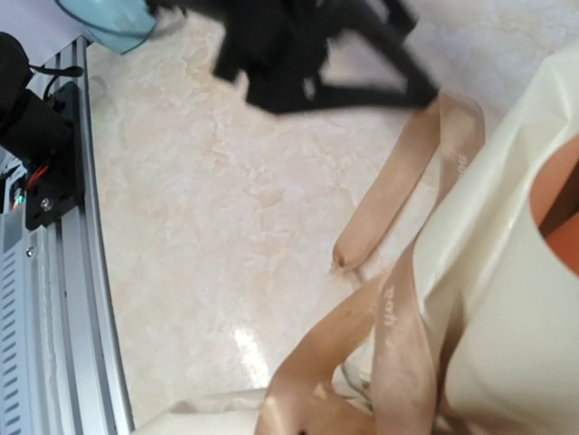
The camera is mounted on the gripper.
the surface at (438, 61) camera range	31.1 cm
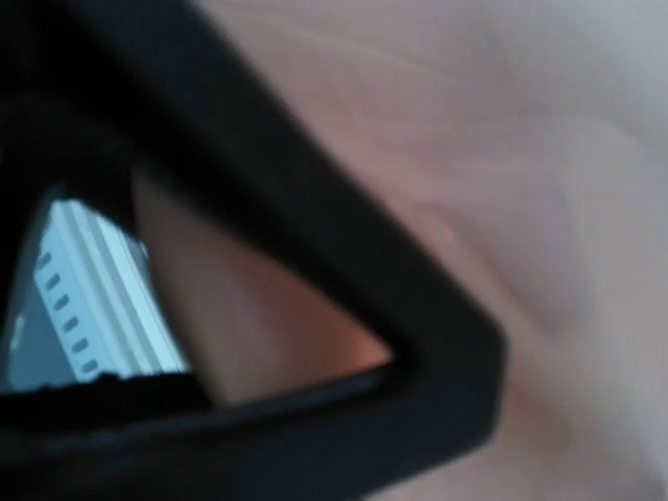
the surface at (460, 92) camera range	11.8 cm
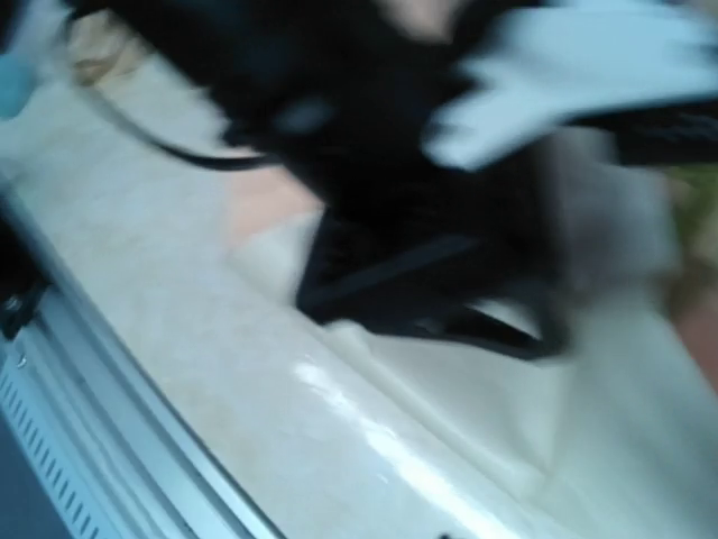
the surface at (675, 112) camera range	12.2 cm
